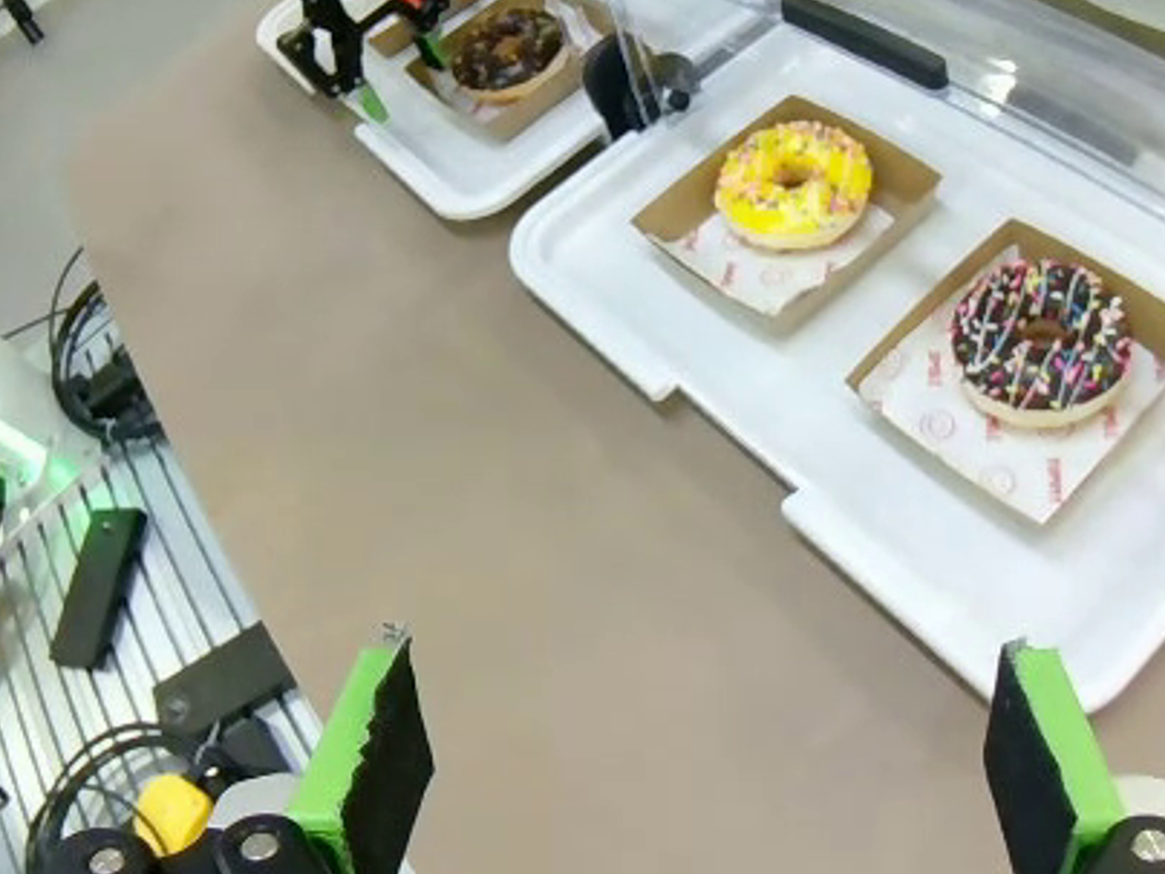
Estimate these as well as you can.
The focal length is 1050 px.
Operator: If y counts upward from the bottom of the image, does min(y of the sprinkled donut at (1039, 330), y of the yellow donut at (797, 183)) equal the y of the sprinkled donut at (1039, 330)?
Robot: yes
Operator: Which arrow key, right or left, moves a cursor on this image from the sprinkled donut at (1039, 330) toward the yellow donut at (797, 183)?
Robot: left
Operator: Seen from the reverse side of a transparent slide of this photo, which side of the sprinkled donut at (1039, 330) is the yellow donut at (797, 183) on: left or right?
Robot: right
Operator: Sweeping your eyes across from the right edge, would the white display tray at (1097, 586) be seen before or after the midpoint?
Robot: before
